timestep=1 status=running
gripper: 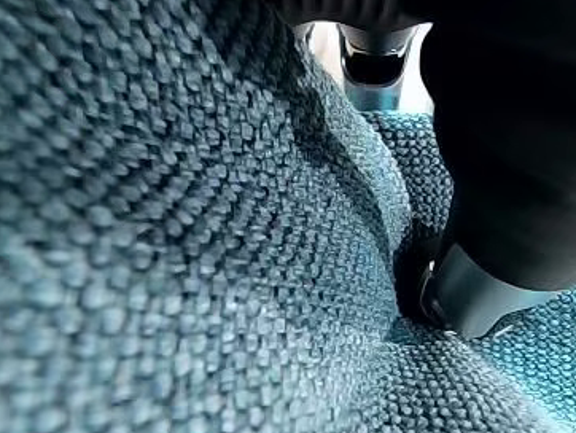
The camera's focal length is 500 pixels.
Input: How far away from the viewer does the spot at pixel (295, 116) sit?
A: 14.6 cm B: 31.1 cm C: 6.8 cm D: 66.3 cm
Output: C
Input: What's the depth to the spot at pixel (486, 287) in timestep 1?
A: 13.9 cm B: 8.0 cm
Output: B
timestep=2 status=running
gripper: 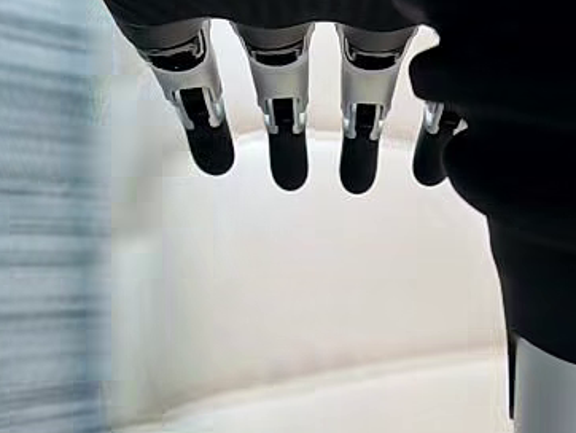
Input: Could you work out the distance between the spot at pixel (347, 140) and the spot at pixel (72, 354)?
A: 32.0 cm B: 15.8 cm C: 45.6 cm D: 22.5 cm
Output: C
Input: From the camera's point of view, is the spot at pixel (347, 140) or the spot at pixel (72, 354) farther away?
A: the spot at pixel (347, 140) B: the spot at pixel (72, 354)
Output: B
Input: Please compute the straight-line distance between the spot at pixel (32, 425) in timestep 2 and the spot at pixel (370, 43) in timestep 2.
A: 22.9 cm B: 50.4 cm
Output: B
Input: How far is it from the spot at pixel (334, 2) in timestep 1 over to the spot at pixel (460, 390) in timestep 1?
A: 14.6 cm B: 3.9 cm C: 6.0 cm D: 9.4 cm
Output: C
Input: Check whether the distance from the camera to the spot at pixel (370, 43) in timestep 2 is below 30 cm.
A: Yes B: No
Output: A
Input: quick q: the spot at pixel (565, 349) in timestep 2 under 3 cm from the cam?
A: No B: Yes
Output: A
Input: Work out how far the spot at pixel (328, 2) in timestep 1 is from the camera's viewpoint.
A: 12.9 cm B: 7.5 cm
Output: B
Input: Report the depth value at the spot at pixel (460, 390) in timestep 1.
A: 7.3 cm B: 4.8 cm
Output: A
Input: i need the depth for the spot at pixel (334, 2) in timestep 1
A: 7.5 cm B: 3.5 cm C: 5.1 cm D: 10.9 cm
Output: A
